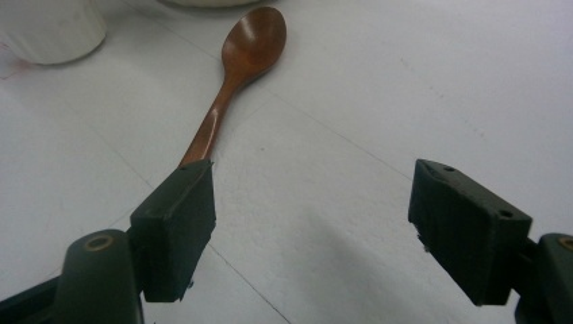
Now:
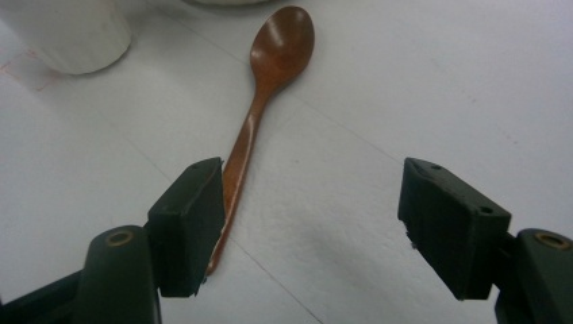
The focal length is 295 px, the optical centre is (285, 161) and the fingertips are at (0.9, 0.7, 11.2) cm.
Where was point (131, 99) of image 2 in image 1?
[100, 89]
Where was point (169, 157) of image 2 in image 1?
[132, 144]
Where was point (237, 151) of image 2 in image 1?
[199, 136]
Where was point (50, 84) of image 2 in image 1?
[18, 73]
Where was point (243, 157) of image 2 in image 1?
[205, 142]
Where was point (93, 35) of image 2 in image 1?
[64, 24]
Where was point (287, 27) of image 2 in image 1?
[260, 26]
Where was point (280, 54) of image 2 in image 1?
[252, 50]
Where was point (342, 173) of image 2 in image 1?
[308, 161]
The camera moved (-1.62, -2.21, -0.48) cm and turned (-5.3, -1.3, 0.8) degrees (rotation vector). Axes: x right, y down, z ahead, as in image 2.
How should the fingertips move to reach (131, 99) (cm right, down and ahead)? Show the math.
In image 1: (100, 89)
Lens distortion: small
With the camera's turn undone = (100, 89) rotated by (5.3, 1.3, -0.8) degrees = (103, 63)
Shift in y = 63 − 99 = -36 px
Pixels from centre = 63 − 161 = -98 px
Depth = (focal length × move down − pixels from centre × move ahead) / shift = (295 × (-2.21) − (-98) × (-0.48)) / (-36) = (-651.95 − 47.04) / (-36) = -698.99 / (-36) = 19.4 cm
Right of the camera = (x − centre x) × depth / focal length = (131 − 285) × 19.4 / 295 = -10.1 cm
Down from the camera = (y − centre y) × depth / focal length = (99 − 161) × 19.4 / 295 = -4.1 cm
From the fingertips = (right, down, depth) − fingertips = (-10.1, -4.1, 19.4) − (0.9, 0.7, 11.2) = (-11.0, -4.8, 8.2) cm
Between the fingers? no
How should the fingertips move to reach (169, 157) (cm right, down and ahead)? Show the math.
In image 1: (132, 144)
Lens distortion: small
With the camera's turn undone = (132, 144) rotated by (5.3, 1.3, -0.8) degrees = (139, 119)
Shift in y = 119 − 157 = -38 px
Pixels from centre = 119 − 161 = -42 px
Depth = (focal length × move down − pixels from centre × move ahead) / shift = (295 × (-2.21) − (-42) × (-0.48)) / (-38) = (-651.95 − 20.16) / (-38) = -672.11 / (-38) = 17.7 cm
Right of the camera = (x − centre x) × depth / focal length = (169 − 285) × 17.7 / 295 = -7.0 cm
Down from the camera = (y − centre y) × depth / focal length = (157 − 161) × 17.7 / 295 = -0.2 cm
From the fingertips = (right, down, depth) − fingertips = (-7.0, -0.2, 17.7) − (0.9, 0.7, 11.2) = (-7.9, -0.9, 6.5) cm
Between the fingers? no
